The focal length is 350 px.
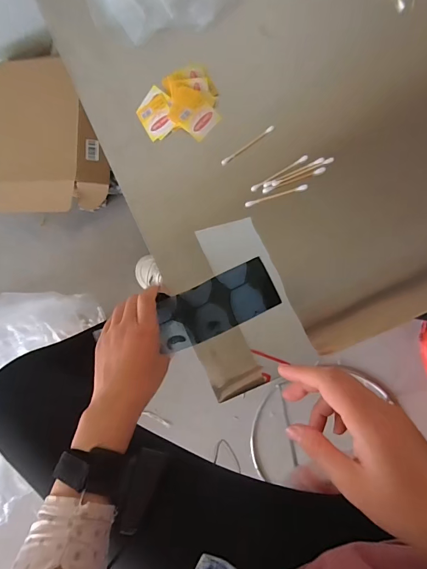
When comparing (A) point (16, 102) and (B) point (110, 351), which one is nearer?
(B) point (110, 351)

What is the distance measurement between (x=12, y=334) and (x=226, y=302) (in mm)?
562

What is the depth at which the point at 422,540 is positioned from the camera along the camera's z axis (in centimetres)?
20.9

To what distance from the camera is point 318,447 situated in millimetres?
253

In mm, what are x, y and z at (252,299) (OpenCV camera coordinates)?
(44, 17, 402)

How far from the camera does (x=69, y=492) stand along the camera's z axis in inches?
11.49

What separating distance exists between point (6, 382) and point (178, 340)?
22.4 cm

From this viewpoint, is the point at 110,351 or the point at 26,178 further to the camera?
the point at 26,178

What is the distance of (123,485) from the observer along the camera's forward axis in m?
0.331

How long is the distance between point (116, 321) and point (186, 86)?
0.283 meters

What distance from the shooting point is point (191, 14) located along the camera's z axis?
1.383 feet

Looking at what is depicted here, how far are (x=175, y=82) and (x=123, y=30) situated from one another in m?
0.101

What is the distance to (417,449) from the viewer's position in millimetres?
235

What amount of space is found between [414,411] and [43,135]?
43.95 inches

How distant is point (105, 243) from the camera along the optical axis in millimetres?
929

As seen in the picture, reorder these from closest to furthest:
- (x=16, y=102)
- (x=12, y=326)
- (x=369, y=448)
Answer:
(x=369, y=448) < (x=12, y=326) < (x=16, y=102)

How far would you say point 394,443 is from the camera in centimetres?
22.4

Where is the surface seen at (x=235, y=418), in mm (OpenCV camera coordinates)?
(53, 321, 843)

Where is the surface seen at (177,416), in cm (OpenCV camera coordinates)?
(-9.0, 32.8, 87.4)

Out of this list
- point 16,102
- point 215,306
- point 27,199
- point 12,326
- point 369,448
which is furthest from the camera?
point 27,199

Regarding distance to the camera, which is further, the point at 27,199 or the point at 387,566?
the point at 27,199

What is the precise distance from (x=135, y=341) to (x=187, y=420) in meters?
0.578

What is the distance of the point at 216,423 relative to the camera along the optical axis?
853 millimetres
